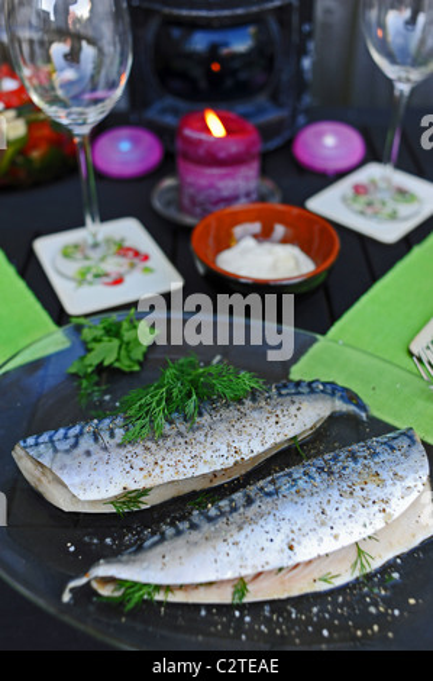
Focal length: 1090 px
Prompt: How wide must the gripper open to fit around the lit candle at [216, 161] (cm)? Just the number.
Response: 6.8

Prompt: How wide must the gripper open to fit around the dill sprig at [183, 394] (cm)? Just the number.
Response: 4.5

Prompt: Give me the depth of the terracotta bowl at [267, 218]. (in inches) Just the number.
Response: 34.5

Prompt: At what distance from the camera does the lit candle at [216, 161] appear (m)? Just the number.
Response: 0.893

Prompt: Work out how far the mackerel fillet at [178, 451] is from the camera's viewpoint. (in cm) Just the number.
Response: 68.4

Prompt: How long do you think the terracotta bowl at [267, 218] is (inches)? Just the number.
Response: 4.6

